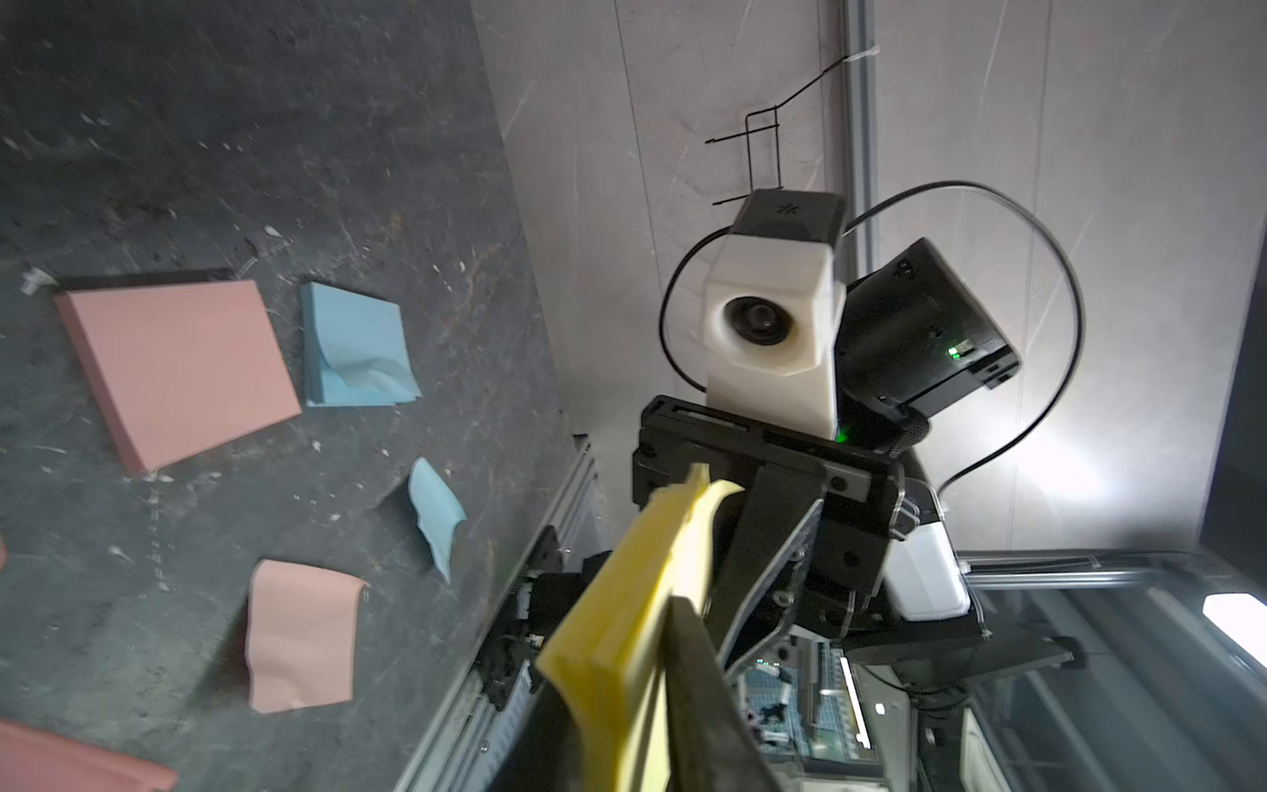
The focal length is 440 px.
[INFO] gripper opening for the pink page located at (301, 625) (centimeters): 6.7
